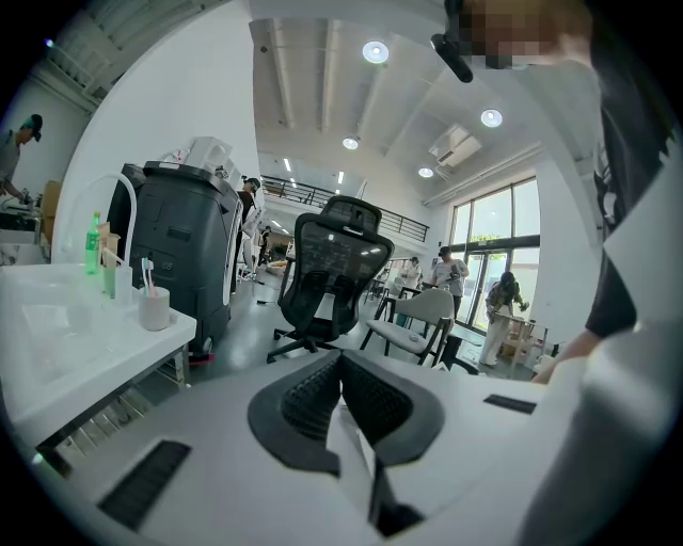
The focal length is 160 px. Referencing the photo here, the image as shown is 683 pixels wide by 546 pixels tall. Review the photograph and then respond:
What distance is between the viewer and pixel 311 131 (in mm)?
5011

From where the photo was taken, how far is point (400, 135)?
14.190ft

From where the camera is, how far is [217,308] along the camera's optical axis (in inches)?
34.25

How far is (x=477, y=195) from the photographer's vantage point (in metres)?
4.047

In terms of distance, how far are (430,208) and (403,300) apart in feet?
21.316

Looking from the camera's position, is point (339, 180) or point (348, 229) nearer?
point (348, 229)

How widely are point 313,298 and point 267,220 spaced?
5.972m

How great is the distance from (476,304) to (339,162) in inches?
262.12

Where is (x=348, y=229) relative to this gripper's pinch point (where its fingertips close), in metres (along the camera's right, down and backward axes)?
(0.024, -0.246, -0.598)

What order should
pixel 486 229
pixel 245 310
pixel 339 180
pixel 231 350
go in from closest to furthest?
pixel 231 350 < pixel 245 310 < pixel 486 229 < pixel 339 180

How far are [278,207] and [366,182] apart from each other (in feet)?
11.406

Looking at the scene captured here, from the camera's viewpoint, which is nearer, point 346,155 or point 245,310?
point 245,310

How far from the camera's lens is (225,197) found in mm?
707

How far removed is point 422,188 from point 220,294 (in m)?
7.359

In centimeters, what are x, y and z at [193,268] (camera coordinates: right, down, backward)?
(-71.4, -2.1, -61.8)

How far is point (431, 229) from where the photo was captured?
607.5cm

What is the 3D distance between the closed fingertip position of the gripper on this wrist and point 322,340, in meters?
0.918

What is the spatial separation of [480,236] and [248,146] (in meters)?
6.224

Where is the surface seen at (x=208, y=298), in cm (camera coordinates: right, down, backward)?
(-73.8, 14.2, -74.3)

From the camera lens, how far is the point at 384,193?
5836 millimetres

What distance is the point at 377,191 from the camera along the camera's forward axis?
5.820 meters

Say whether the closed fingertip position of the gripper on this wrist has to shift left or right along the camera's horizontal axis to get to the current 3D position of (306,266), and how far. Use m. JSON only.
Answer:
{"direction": "left", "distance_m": 0.193}

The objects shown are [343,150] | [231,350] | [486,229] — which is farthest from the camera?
[343,150]

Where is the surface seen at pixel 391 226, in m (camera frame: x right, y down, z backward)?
(1.928, -1.785, -5.947)

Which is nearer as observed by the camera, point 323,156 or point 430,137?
point 430,137

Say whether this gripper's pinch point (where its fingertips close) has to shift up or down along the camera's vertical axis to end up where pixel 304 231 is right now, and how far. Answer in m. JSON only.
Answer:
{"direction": "up", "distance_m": 0.248}

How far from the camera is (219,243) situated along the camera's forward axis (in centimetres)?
77.6
